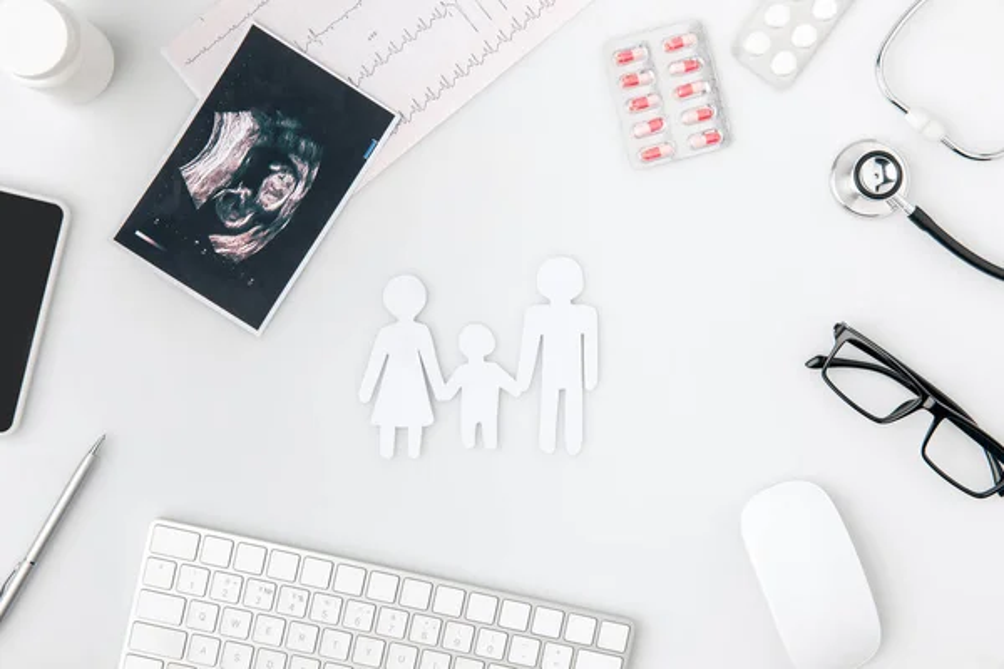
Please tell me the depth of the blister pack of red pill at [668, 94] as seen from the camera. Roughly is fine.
About 71 cm

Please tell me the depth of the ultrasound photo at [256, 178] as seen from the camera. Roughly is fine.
About 72 cm

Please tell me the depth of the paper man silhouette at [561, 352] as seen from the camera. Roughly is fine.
About 72 cm

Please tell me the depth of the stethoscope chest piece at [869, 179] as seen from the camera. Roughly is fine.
About 70 cm

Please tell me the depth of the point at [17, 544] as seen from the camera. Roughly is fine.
About 73 cm

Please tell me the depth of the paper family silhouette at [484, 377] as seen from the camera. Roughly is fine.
About 72 cm

